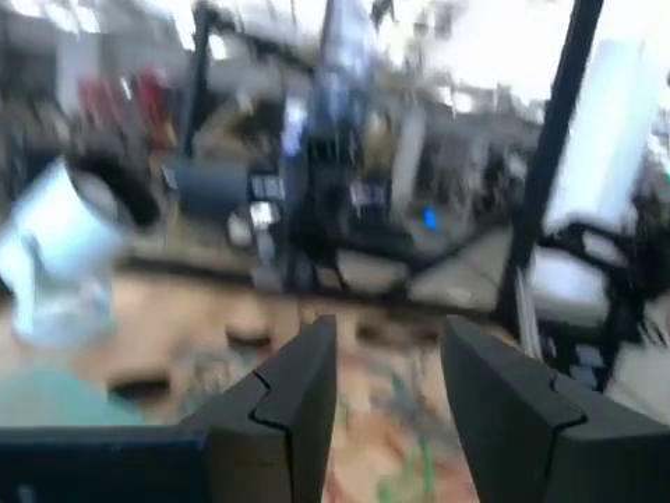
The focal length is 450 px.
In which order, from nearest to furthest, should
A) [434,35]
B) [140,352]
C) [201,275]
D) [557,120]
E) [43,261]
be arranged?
[140,352]
[43,261]
[201,275]
[557,120]
[434,35]

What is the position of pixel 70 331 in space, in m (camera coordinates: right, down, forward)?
(-0.227, 0.069, 0.393)

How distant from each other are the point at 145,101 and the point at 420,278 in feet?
8.512

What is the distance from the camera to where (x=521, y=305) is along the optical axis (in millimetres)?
614

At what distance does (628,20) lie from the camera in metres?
1.920

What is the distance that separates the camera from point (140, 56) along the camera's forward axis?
268.2 cm

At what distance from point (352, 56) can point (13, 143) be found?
2956 mm

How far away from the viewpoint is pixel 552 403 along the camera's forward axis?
63 mm

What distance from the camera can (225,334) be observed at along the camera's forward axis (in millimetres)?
434

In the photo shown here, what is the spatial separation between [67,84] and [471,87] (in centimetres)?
233.4

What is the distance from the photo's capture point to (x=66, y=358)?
14.17 inches

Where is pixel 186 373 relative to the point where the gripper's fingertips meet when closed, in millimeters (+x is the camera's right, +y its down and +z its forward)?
(-134, 79, 259)

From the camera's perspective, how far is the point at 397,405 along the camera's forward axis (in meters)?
0.378

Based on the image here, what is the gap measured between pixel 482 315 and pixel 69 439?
61.3cm

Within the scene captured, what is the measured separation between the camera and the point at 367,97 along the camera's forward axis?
59.4cm

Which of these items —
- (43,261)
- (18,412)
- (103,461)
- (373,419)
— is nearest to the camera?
(103,461)

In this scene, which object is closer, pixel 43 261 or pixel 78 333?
pixel 78 333

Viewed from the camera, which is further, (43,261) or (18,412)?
(43,261)

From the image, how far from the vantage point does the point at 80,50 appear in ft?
8.801

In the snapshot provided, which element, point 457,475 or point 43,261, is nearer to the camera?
point 457,475

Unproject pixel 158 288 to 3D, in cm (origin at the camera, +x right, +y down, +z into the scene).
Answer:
(-19.0, 4.0, 49.3)

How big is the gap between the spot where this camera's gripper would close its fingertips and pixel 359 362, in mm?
333

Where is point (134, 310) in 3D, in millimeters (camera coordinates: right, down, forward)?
(-194, 57, 443)

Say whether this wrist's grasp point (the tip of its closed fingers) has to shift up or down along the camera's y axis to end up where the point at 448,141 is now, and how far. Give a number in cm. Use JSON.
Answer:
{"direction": "up", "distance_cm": 58.4}

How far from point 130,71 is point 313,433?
3.092m

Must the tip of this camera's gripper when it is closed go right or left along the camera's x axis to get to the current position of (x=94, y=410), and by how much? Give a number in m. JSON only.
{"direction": "left", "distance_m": 0.178}

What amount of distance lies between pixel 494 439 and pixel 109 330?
1.319 feet
